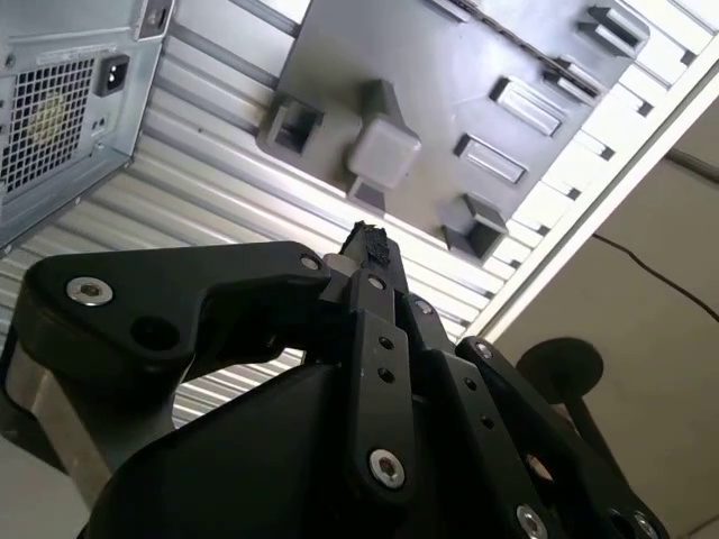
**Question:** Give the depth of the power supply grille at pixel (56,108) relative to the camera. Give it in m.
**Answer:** 0.243 m

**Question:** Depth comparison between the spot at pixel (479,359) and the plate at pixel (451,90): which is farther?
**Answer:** the plate at pixel (451,90)

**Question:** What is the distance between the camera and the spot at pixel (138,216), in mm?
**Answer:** 384 mm

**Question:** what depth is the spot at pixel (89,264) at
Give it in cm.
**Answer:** 7.4 cm

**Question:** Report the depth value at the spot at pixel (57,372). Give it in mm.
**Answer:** 67 mm

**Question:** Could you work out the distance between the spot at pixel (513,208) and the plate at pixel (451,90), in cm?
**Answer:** 11.3 cm

